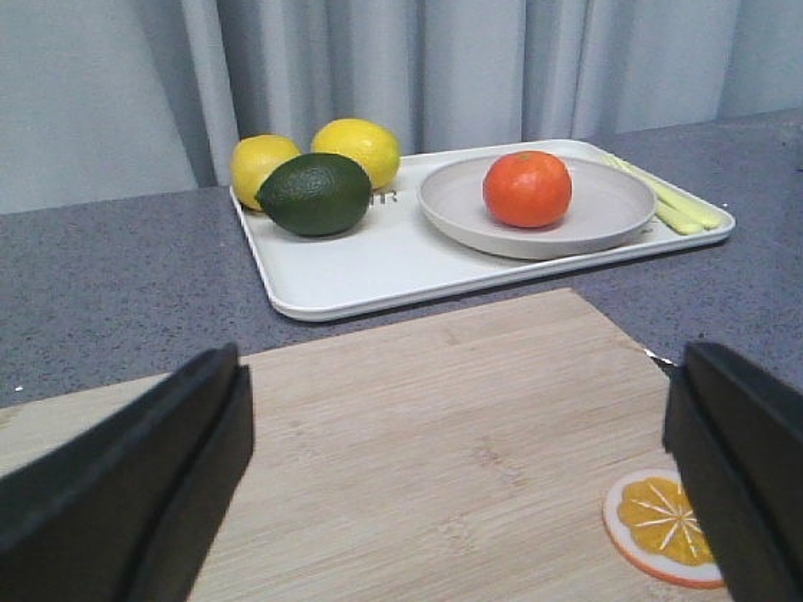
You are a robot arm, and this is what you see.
- To end up at the orange @ (527, 184), should the tray @ (394, 263) be nudged left or right?
- right
- Hey, if I nudge the gripper 20 centimeters forward, are the fingertips going to end up short of the orange @ (527, 184)?
- yes
